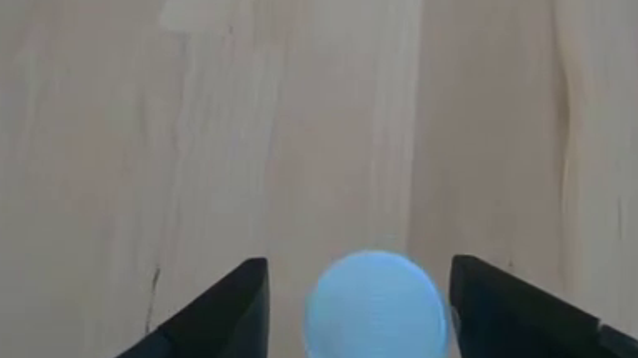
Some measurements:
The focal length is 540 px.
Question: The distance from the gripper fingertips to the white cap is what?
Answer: 1.2 cm.

